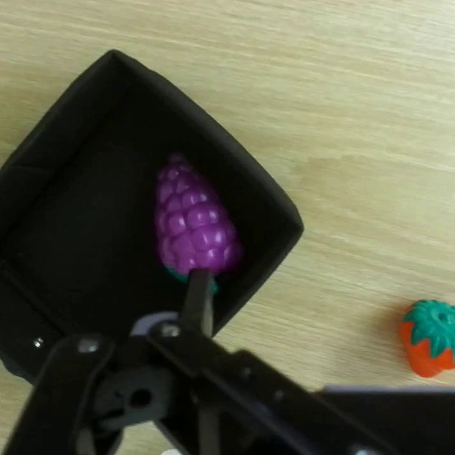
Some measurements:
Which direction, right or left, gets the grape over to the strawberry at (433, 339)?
Right.
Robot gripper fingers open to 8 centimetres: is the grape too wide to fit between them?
Nope.
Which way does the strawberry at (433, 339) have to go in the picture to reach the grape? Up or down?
Up.
